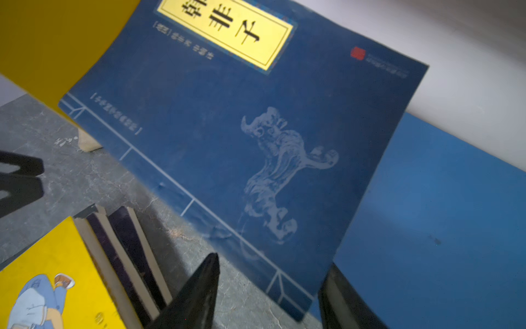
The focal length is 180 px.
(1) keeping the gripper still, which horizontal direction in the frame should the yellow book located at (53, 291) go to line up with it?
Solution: Right.
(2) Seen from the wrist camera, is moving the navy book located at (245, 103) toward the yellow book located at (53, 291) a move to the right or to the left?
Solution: Left.
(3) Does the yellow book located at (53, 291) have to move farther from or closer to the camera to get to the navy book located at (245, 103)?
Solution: Closer.
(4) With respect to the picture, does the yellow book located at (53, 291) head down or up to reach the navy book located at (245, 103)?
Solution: Up.
